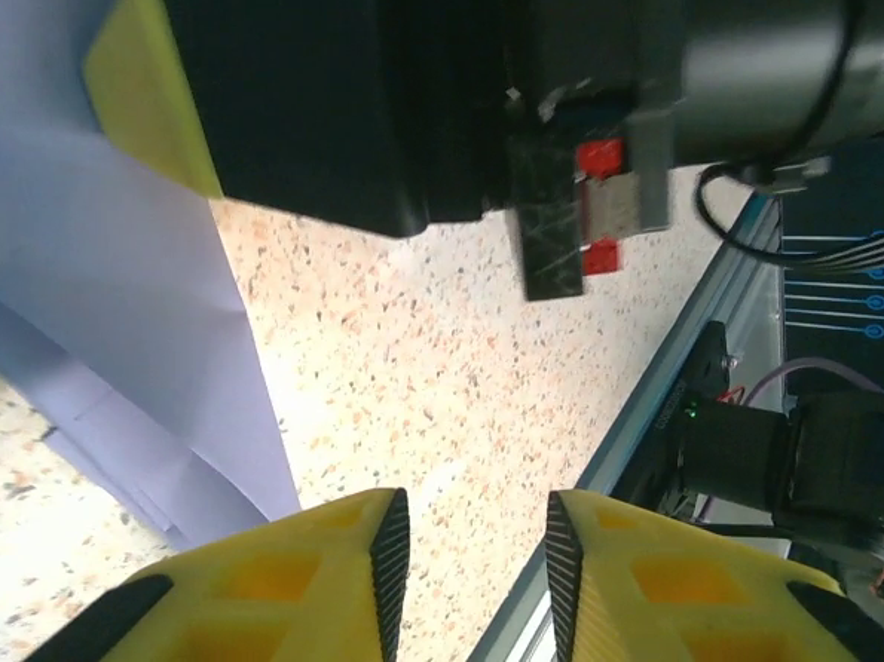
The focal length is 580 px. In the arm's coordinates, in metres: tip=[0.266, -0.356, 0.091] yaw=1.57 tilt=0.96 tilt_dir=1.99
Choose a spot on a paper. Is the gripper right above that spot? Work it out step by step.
Paper: pixel (124, 334)
Where the gripper would land: (218, 417)
Gap right in the picture ≈ -0.020 m
Gap up in the picture ≈ 0.023 m
Picture right, in the arm's axes = (cos(yaw), sin(yaw)) = (cos(1.57), sin(1.57)) = (0.001, 1.000)
Picture up, in the arm's axes = (-sin(yaw), cos(yaw)) = (-1.000, 0.001)
Move = gap right · picture right + gap up · picture up = -0.020 · (0.001, 1.000) + 0.023 · (-1.000, 0.001) = (-0.023, -0.020) m
Target = tip + move = (0.266, -0.356) + (-0.023, -0.020) = (0.243, -0.376) m
Distance to move = √((-0.023)² + (-0.020)²) = 0.030 m
Lined up (within 0.02 m)? 0.030 ≥ 0.02, so no
